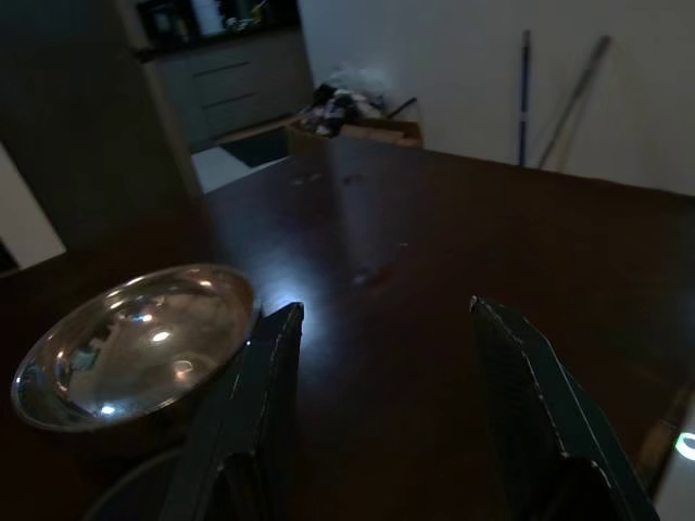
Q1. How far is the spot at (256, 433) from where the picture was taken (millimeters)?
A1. 68mm.

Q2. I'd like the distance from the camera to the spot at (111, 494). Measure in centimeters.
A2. 21.3cm.

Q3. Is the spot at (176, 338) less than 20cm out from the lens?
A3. No.

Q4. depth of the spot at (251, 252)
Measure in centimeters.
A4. 52.2cm.

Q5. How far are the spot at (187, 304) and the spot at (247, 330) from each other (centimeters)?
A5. 9.2cm.

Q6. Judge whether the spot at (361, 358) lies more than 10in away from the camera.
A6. Yes.

